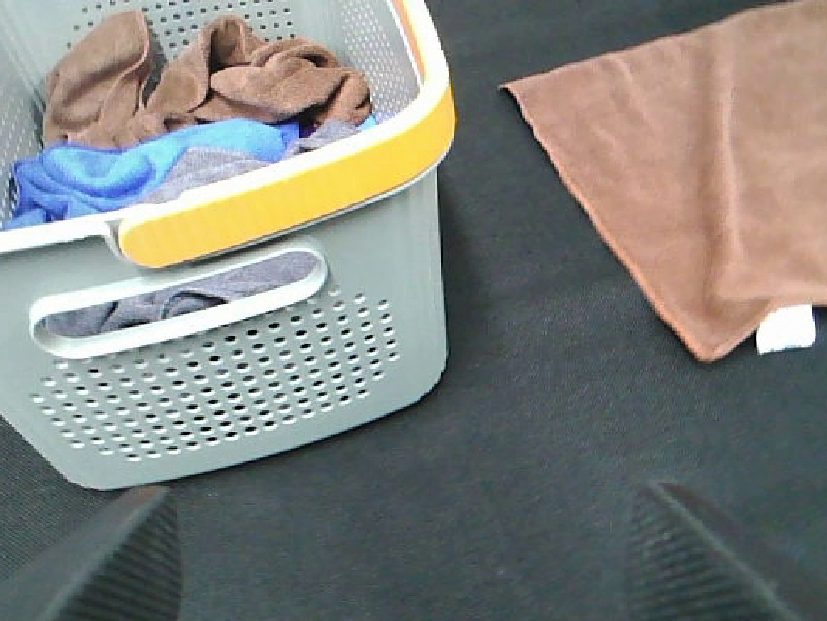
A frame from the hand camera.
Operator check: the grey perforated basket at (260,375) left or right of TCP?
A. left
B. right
A
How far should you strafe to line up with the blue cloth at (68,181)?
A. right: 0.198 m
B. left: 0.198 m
B
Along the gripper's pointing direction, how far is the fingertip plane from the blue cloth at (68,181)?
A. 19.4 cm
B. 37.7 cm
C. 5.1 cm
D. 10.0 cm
B
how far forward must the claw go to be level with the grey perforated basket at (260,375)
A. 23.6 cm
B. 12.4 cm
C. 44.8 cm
A
